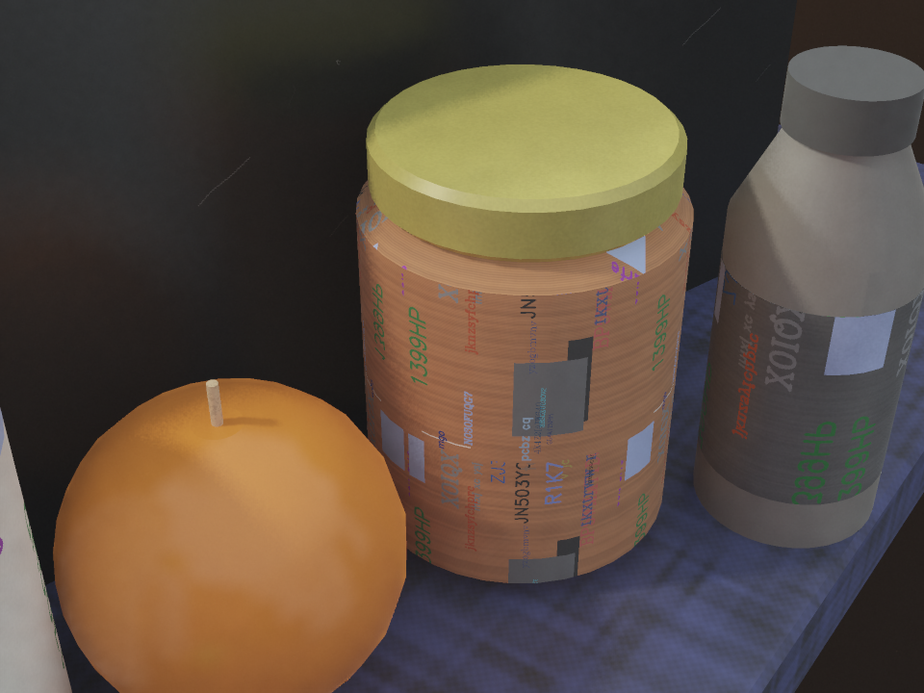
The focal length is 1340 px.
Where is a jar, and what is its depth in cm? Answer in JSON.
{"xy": [524, 314], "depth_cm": 28.1}
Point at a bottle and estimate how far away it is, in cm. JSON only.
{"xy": [816, 304], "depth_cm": 30.3}
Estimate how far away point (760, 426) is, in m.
0.328
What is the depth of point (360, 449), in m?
0.286
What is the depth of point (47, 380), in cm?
30.7
